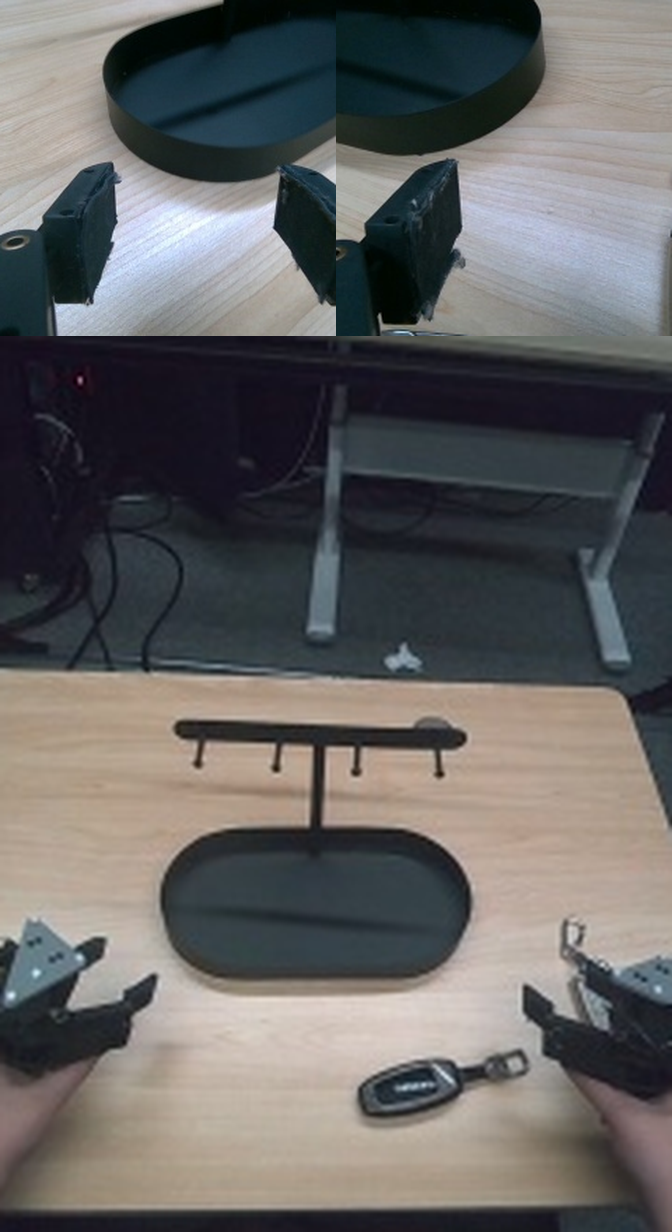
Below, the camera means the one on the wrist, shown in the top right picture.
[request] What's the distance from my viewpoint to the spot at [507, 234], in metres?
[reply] 0.156 metres from the camera.
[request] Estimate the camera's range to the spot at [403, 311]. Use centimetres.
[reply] About 7.4 centimetres from the camera.
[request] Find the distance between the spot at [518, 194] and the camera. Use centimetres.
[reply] Roughly 16.9 centimetres from the viewpoint.
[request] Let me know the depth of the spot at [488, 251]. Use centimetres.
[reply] Close to 15.3 centimetres.
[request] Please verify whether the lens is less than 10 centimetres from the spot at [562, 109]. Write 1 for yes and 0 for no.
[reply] 0
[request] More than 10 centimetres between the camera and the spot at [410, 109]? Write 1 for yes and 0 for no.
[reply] 1
